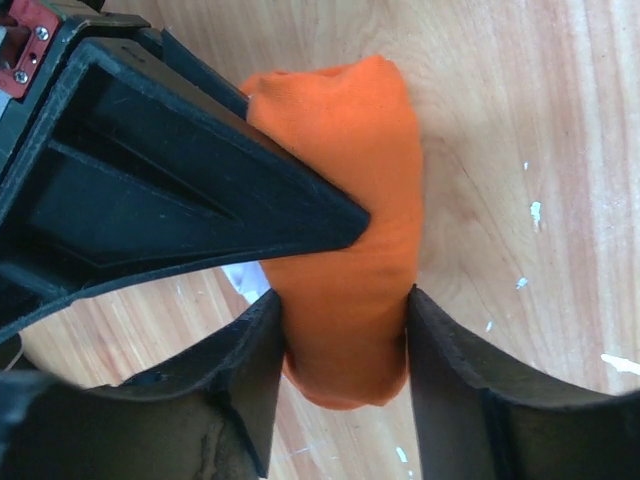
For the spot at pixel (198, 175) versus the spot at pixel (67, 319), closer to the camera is the spot at pixel (198, 175).
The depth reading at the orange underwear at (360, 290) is 5.0 inches.
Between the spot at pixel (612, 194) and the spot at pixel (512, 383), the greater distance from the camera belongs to the spot at pixel (612, 194).
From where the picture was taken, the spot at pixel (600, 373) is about 5.8 inches away.
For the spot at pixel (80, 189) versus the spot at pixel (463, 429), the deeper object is the spot at pixel (80, 189).
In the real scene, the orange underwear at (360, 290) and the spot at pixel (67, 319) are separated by 7.8 inches, point to point.
